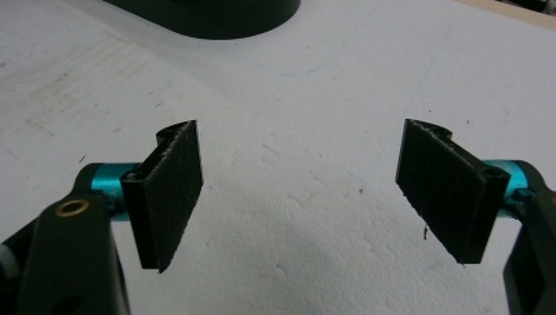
Give the pixel coordinates of the scuffed white mat. (294,198)
Give an estimate of the distance between the spot at (57,137) and the spot at (519,155). ~11.7 inches.
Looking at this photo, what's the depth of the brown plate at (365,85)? Not in view.
